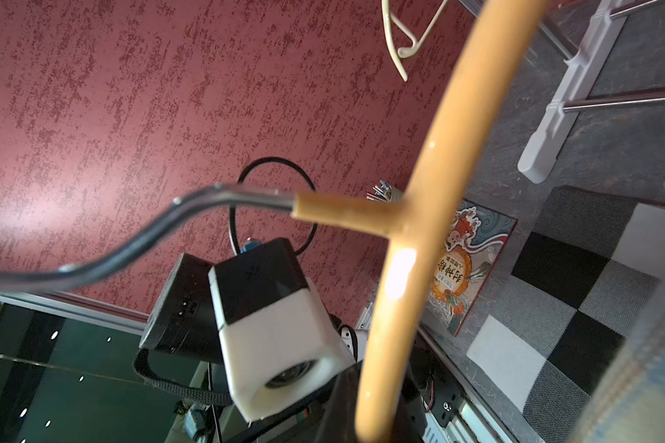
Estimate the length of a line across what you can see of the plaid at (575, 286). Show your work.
Real size ~ 30.4 cm
Opposite edges: (508, 397), (630, 198)
Size in the image = sqrt((630 - 508)**2 + (397 - 198)**2) = 233 px
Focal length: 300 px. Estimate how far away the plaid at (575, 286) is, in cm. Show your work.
Distance = focal length * real size / size in the image = 300 * 30.4 / 233 = 39.1 cm
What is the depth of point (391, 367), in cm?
6.6
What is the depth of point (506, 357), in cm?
45.6
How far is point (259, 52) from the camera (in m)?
0.657
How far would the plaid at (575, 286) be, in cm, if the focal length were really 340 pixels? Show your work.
Distance = focal length * real size / size in the image = 340 * 30.4 / 233 = 44.4 cm
